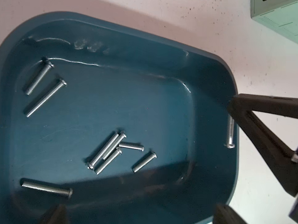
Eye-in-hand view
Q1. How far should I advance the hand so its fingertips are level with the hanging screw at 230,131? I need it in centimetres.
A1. Approx. 14.2 cm.

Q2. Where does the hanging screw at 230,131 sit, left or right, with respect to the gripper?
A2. Right.

